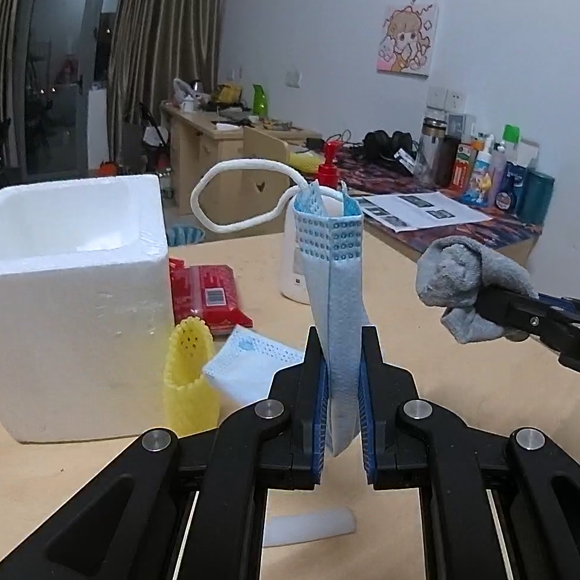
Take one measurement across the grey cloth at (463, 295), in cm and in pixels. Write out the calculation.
Physical span: about 4.8 cm
Edges: (442, 323), (497, 252)
Span in the image = sqrt((497 - 442)^2 + (323 - 252)^2) = 90 px
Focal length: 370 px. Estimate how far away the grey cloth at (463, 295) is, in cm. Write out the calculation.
Depth = focal length * physical span / span in the image = 370 * 4.8 / 90 = 19.7 cm
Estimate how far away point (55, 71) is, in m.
2.387
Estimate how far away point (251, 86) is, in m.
2.533
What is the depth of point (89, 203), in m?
0.284
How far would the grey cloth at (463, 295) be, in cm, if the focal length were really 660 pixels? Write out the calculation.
Depth = focal length * physical span / span in the image = 660 * 4.8 / 90 = 35.2 cm
